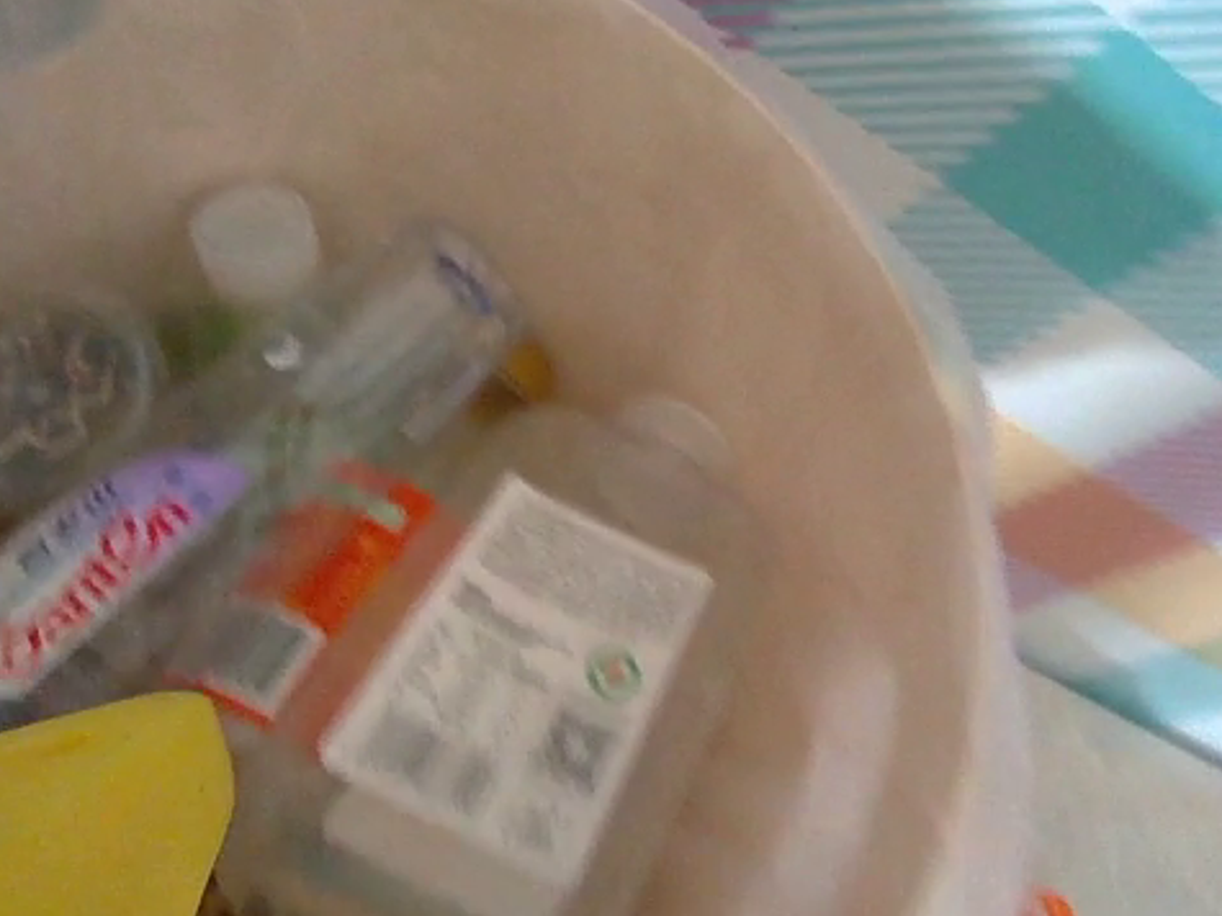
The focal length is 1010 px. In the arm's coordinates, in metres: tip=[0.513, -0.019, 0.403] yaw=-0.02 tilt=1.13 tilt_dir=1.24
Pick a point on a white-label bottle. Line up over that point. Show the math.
White-label bottle: at (520, 683)
Going straight down, the gripper lands at: (285, 906)
Offset right in the picture: about 0.036 m
Offset up in the picture: about 0.047 m
Picture right, in the arm's axes = (cos(yaw), sin(yaw)) = (cos(-0.02), sin(-0.02)) = (1.000, -0.020)
Picture up, in the arm's axes = (-sin(yaw), cos(yaw)) = (0.020, 1.000)
Move = offset right * picture right + offset up * picture up = 0.036 * (1.000, -0.020) + 0.047 * (0.020, 1.000) = (0.037, 0.046) m
Goal = tip + move = (0.513, -0.019) + (0.037, 0.046) = (0.550, 0.027) m
Distance to move = sqrt(0.037^2 + 0.046^2) = 0.059 m
Lined up already (within 0.02 m)? 0.059 >= 0.02, so no
